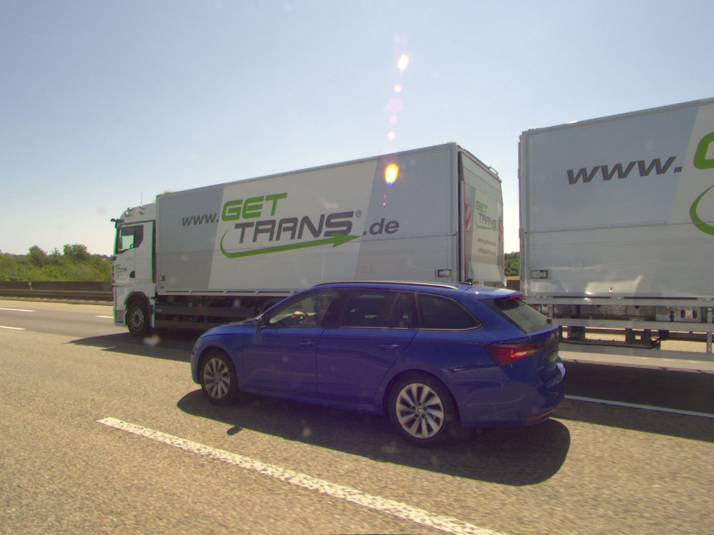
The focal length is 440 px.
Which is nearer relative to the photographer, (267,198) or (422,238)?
(422,238)

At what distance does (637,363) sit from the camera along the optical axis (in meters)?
7.79

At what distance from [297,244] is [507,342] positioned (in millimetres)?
5945

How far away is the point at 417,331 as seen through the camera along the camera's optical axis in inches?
156

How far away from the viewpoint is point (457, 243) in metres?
7.06

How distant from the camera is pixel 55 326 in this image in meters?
15.1

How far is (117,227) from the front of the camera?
13.0 metres

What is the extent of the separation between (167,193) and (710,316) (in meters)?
12.0

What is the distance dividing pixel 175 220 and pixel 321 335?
800cm

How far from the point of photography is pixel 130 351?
946 cm

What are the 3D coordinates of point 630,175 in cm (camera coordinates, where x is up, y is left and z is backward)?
(118, -366, -576)

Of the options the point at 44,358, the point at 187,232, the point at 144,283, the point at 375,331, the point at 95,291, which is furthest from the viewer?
the point at 95,291

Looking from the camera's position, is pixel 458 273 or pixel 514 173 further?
pixel 458 273

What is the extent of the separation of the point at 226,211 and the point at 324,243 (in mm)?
2941

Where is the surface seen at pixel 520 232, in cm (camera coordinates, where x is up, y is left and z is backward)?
(51, -245, -648)

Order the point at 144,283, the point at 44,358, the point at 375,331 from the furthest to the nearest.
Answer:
the point at 144,283 → the point at 44,358 → the point at 375,331

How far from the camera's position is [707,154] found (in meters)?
5.30

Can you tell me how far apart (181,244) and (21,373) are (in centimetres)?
442

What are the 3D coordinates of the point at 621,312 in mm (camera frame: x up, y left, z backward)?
(-623, -3814, -6177)

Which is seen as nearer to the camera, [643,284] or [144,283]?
[643,284]

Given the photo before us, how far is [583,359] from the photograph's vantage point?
823 cm

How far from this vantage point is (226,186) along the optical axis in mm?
10142

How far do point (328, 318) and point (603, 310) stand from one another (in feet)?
17.2
